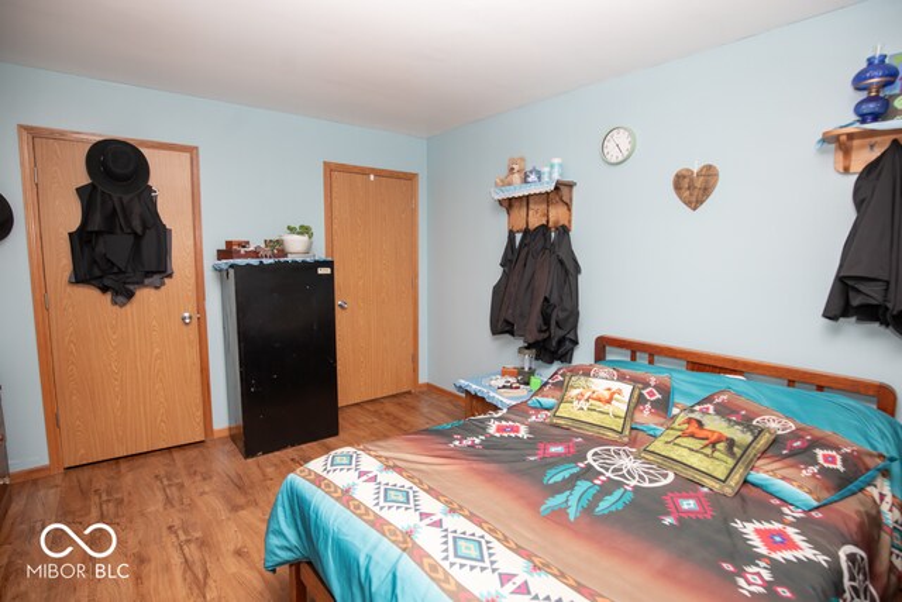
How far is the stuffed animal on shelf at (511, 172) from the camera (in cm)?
332.6
